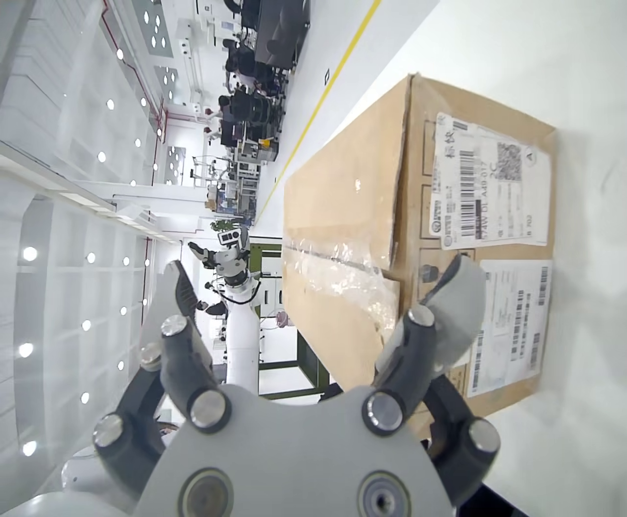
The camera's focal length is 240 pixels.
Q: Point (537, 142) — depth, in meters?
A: 0.173 m.
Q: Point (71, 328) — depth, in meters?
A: 3.778 m.
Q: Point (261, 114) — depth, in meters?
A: 4.040 m.
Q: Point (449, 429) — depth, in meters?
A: 0.065 m.
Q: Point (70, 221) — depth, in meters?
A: 3.849 m.
